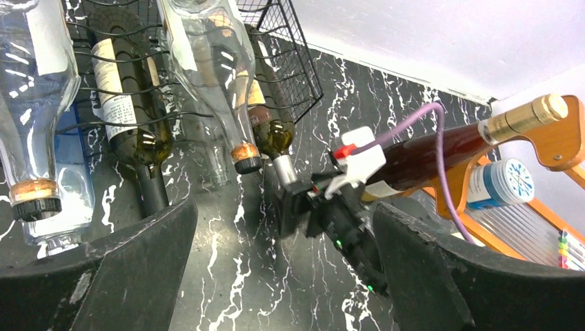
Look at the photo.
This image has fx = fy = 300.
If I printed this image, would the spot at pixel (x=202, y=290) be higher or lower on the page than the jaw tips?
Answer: lower
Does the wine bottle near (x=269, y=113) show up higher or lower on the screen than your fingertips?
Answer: higher
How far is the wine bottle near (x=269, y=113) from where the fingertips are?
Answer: about 304 mm
